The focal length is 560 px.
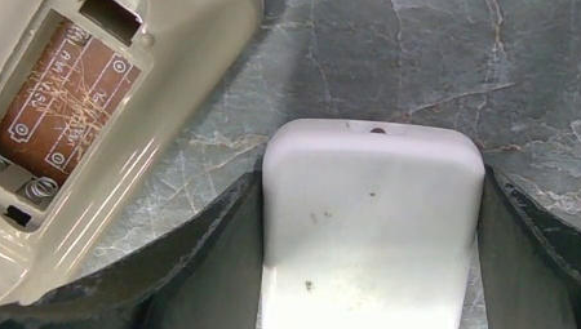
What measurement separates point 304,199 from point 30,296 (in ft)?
0.251

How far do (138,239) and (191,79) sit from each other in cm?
6.2

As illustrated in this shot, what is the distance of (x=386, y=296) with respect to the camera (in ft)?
0.475

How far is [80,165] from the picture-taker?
134 mm

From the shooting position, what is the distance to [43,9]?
0.120 meters

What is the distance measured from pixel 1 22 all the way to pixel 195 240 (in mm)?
65

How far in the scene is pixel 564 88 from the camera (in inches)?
5.21

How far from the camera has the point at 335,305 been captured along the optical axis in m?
0.147

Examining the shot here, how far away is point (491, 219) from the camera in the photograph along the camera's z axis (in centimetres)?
12.1

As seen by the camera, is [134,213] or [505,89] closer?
[505,89]

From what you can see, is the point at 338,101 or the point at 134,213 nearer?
the point at 338,101

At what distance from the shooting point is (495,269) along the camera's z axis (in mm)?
118

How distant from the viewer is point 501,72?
133mm

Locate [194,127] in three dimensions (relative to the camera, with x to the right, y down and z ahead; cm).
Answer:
(-2.4, -1.0, 15.1)

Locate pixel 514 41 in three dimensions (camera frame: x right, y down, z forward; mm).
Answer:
(55, -30, 129)

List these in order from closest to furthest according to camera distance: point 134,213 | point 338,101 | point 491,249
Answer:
1. point 491,249
2. point 338,101
3. point 134,213

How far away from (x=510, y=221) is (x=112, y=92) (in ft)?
0.309

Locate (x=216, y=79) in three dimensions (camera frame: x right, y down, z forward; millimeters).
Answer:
(-16, -19, 127)

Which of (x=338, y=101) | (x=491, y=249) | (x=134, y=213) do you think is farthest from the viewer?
(x=134, y=213)

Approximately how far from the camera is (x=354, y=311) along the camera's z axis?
0.486ft

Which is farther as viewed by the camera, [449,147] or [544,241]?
[449,147]

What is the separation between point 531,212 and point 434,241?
3.5 cm

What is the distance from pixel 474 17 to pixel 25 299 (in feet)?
0.438
